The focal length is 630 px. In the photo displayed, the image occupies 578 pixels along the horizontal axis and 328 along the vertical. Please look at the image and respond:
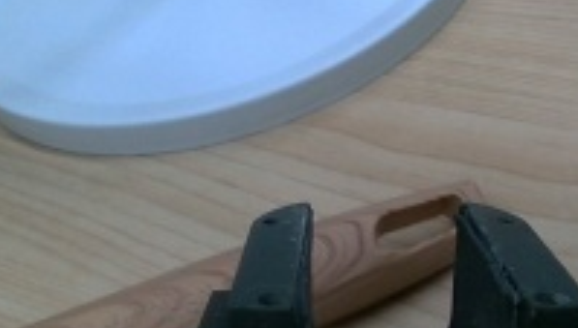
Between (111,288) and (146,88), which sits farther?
(146,88)

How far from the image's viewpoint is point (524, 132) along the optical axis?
0.166 m

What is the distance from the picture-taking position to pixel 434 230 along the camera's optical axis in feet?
0.459

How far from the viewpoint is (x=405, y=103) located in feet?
0.610

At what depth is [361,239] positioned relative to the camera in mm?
134

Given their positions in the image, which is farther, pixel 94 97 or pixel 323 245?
pixel 94 97

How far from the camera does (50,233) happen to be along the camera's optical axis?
18.6 centimetres

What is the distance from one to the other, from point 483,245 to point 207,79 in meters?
0.132

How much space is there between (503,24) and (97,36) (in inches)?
5.53

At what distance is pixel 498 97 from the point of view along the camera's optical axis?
178 mm

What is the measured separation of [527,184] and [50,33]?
7.14 inches

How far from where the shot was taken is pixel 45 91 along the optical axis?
0.720 feet

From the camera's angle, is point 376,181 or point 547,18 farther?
point 547,18

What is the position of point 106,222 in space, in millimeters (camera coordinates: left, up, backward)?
(52, -17, -184)

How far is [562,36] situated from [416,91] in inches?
1.87

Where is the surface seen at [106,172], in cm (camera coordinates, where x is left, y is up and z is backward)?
(5.5, -0.3, -19.9)

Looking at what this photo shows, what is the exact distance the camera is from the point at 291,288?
0.251ft

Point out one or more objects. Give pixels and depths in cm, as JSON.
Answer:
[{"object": "handle", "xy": [169, 314], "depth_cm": 12.3}]
